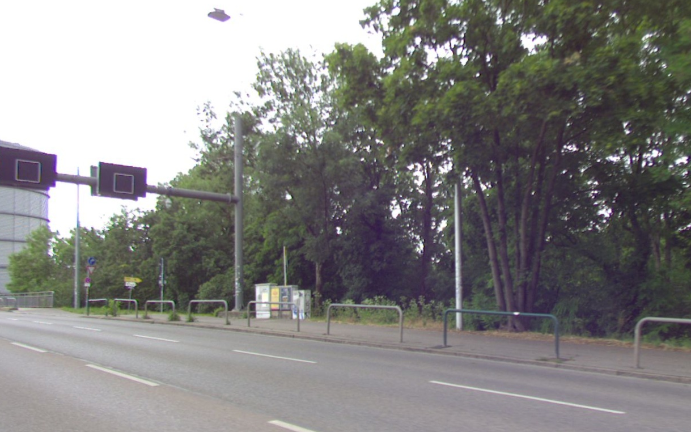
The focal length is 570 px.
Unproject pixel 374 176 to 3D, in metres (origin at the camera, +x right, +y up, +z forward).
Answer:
(1.94, 2.43, 36.06)

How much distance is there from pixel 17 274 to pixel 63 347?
5426 centimetres

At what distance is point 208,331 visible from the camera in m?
20.9

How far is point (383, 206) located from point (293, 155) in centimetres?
909

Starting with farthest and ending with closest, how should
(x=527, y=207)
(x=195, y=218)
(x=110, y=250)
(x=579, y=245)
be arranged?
(x=110, y=250), (x=195, y=218), (x=579, y=245), (x=527, y=207)

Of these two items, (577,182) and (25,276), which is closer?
(577,182)

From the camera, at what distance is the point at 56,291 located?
2149 inches

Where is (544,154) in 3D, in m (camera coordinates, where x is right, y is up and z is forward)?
(6.33, 1.90, 17.53)

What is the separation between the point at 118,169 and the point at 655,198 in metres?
19.5

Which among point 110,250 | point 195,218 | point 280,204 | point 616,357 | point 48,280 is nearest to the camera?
point 616,357

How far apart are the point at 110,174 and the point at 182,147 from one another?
7360mm

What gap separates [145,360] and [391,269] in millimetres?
29490

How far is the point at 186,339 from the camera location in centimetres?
1743

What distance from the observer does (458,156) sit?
51.1 ft

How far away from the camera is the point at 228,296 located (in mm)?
30021

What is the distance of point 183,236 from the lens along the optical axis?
43.6 metres

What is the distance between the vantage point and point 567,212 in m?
18.7

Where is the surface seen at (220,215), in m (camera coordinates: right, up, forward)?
(-10.67, -0.04, 50.74)

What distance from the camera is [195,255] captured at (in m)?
43.8

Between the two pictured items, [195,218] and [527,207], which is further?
[195,218]

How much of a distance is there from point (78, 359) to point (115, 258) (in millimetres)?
39791

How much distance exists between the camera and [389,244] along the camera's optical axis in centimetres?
3559

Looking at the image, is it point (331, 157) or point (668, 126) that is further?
point (331, 157)
